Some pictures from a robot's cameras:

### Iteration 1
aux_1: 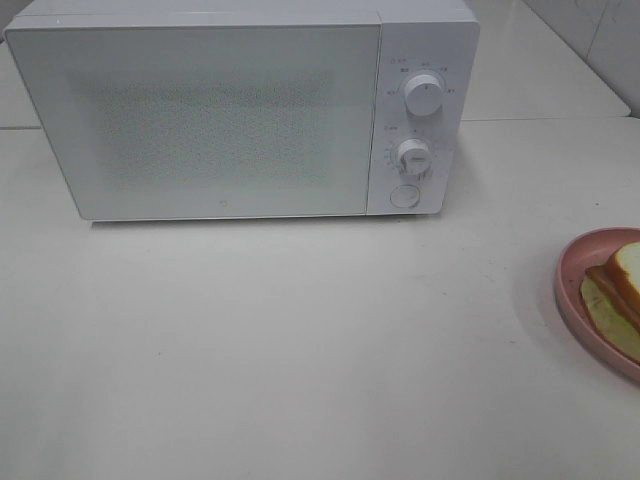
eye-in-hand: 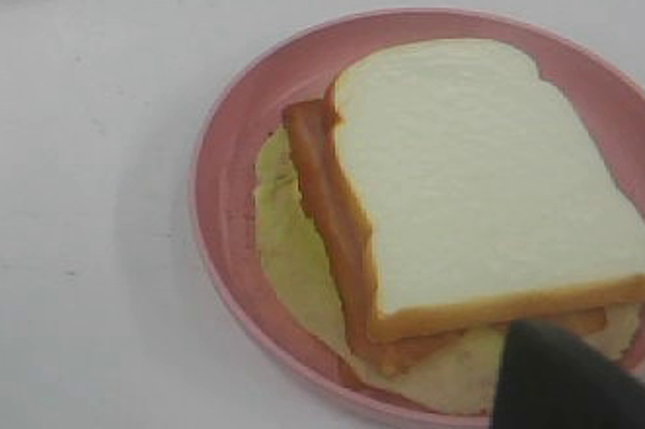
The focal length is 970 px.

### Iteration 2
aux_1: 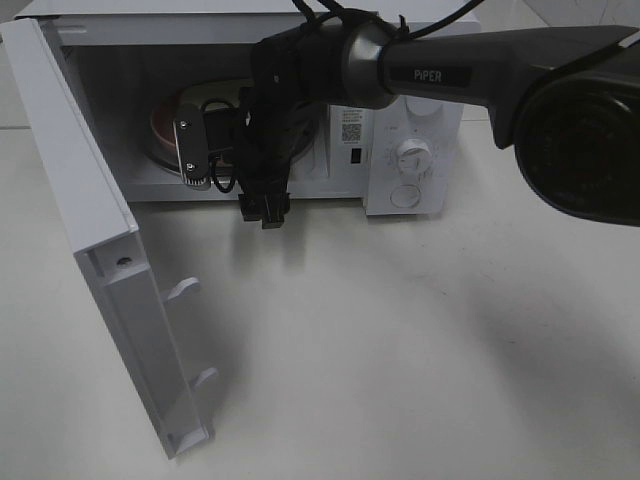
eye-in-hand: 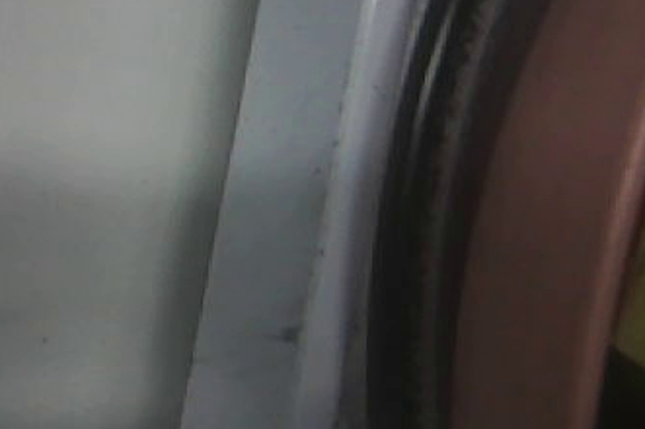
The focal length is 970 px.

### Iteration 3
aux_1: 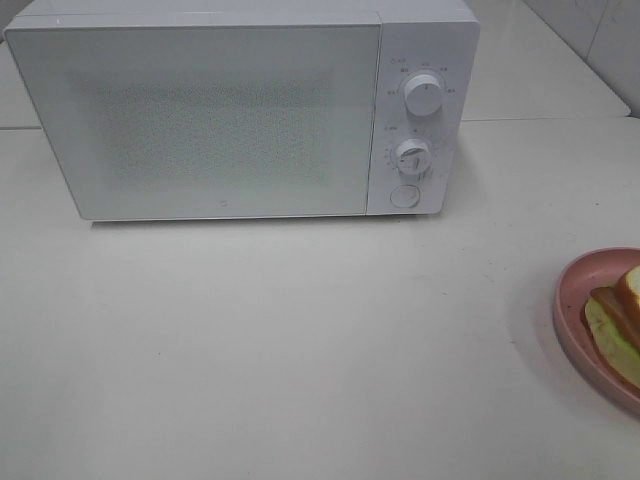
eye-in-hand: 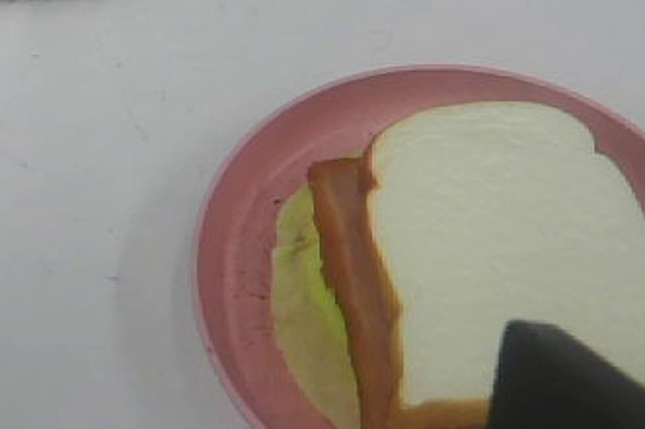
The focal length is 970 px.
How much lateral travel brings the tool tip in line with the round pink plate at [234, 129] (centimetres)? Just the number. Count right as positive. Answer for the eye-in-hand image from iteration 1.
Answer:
+1.6
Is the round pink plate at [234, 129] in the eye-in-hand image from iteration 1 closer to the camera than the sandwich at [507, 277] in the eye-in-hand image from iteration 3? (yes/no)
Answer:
No
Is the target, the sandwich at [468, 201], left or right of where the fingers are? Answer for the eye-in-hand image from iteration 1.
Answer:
right
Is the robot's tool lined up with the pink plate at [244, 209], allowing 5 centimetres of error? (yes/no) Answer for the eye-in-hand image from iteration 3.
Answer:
No
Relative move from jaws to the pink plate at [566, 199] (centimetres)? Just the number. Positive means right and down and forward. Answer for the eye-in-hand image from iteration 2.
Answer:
+4.0, -2.6, +0.1
